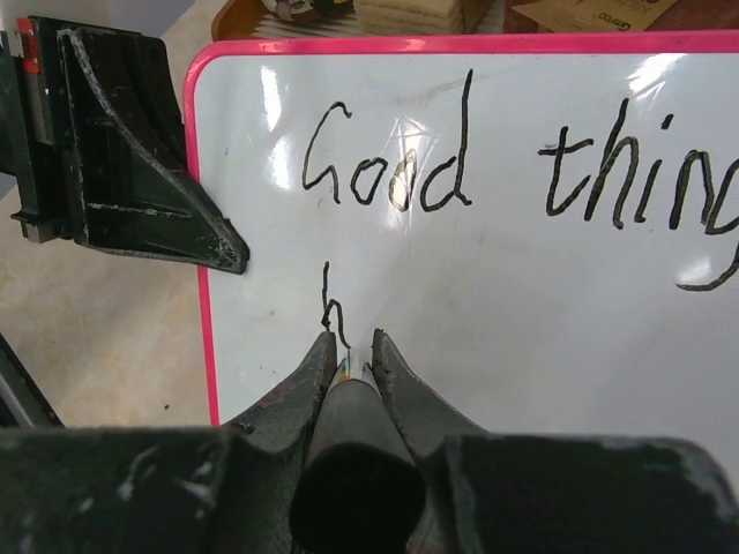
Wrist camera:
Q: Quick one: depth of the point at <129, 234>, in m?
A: 0.232 metres
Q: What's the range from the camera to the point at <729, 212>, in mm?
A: 141 millimetres
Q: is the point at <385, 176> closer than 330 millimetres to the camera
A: yes
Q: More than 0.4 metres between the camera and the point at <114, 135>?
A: no
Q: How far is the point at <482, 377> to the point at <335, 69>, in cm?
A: 14.0 centimetres
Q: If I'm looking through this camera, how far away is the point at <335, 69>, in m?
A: 0.179 metres
